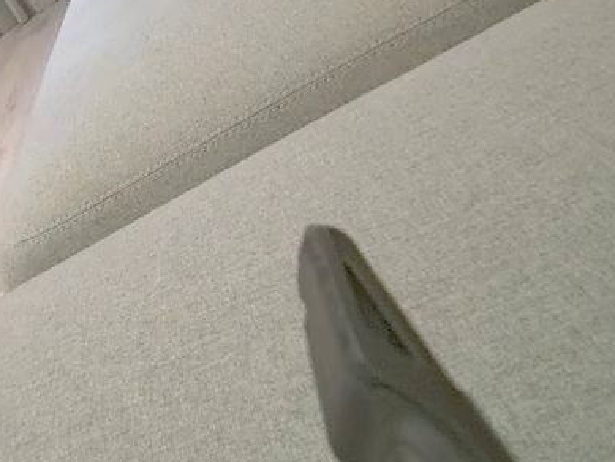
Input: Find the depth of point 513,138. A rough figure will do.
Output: ~13in
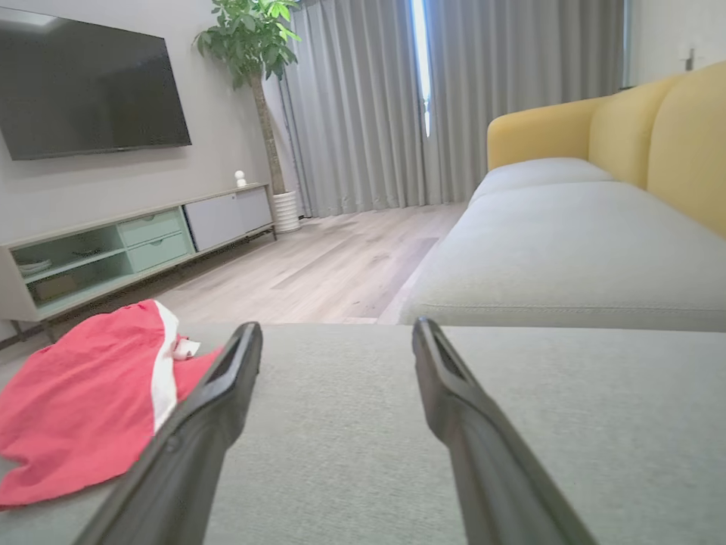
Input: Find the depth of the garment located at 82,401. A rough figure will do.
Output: ~13in
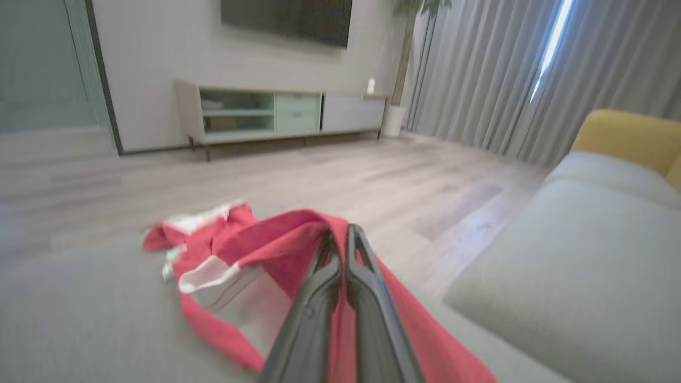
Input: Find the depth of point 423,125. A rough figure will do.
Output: ~143in
